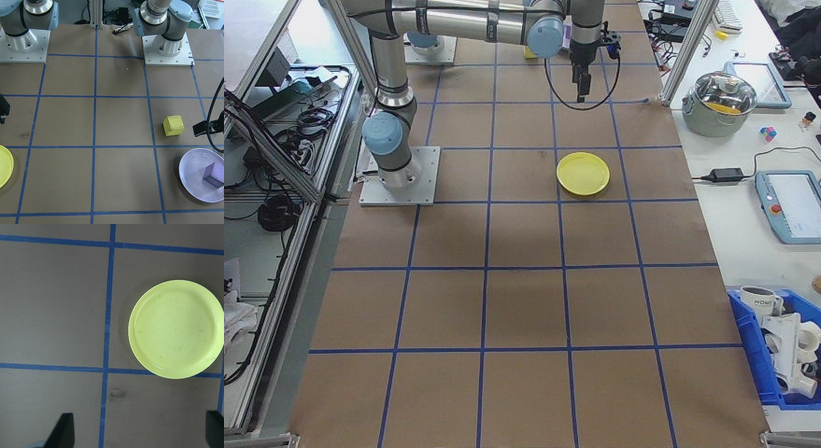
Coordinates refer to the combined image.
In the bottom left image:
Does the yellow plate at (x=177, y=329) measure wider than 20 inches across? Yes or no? no
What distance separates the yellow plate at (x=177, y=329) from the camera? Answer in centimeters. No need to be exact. 42 centimeters
